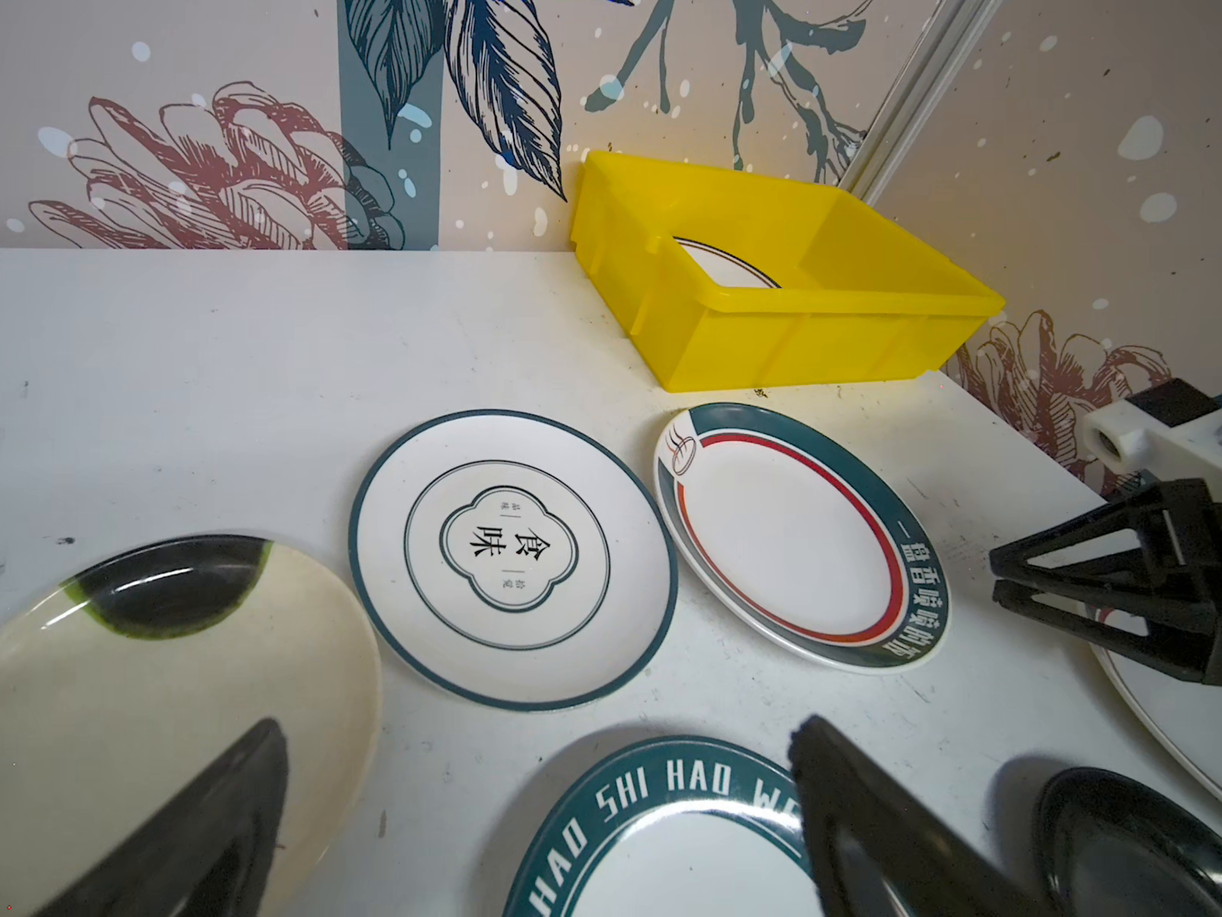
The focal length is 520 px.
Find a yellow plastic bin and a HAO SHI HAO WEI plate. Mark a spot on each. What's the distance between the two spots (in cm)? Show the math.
Yellow plastic bin: at (873, 307), depth ~ 42.0 cm
HAO SHI HAO WEI plate: at (674, 835), depth ~ 21.8 cm
Offset across the image ~ 33.9 cm
Depth offset = 42.0 - 21.8 = 20.2 cm
Distance = sqrt(offset across the image**2 + depth offset**2) = sqrt(33.9**2 + 20.2**2) = 39.5 cm
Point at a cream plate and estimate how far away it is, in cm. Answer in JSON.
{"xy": [201, 635], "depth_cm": 22.8}
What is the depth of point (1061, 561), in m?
0.303
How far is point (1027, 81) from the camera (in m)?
0.538
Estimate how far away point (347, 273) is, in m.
0.445
